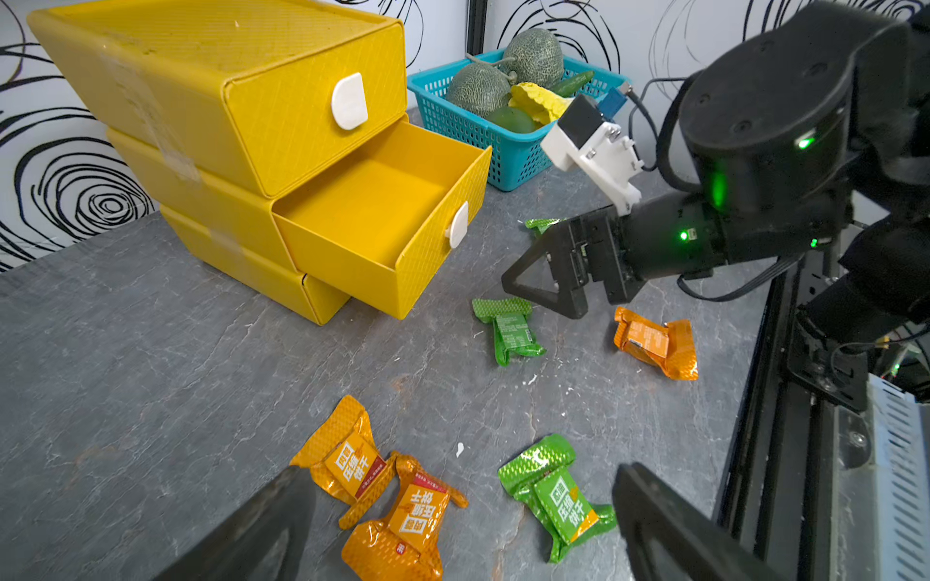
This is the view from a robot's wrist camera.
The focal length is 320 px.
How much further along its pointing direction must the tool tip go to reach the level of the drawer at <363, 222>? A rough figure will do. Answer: In the pointing direction, the distance still to close between the jaws and the drawer at <363, 222> is 27 centimetres.
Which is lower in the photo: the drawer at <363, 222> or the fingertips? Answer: In the photo, the fingertips appear lower than the drawer at <363, 222>.
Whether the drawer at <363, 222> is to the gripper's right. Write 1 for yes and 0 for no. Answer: 0
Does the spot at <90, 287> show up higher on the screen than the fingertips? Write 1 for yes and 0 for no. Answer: 1.
